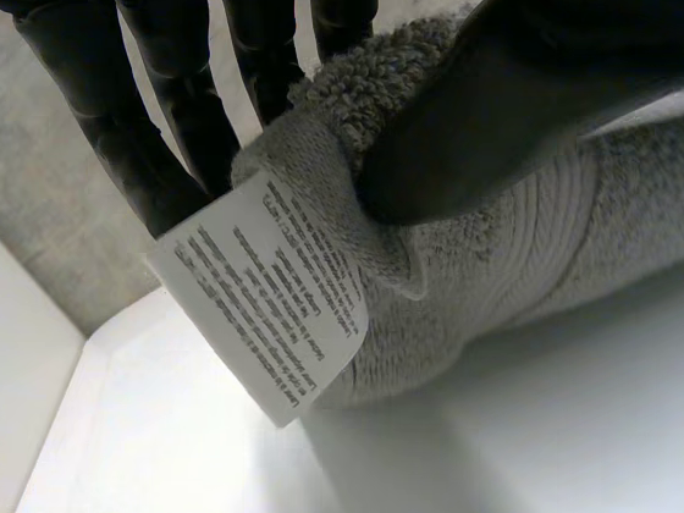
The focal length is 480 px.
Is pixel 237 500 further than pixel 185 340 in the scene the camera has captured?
No

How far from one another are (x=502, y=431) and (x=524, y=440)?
0.037 feet

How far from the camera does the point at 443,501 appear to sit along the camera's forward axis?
0.21 metres

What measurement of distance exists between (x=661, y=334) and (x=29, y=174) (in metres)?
0.72

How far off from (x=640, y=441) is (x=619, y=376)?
0.03m

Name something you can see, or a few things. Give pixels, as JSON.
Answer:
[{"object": "white care label", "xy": [263, 297]}]

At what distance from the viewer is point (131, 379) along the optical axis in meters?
0.49

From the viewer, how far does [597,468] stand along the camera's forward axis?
195mm

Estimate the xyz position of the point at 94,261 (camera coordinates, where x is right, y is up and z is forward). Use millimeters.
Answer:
(-366, -8, 692)

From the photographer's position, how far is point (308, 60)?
0.71m

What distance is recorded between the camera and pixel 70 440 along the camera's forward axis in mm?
445

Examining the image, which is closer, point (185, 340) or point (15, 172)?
point (185, 340)

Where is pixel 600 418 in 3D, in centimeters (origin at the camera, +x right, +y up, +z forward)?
(11.3, -7.1, 21.2)

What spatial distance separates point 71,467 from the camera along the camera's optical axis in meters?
0.40

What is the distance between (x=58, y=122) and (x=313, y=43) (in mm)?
374

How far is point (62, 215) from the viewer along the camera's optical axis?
0.66 m

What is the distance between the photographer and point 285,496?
258 mm

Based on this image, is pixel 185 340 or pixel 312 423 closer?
pixel 312 423
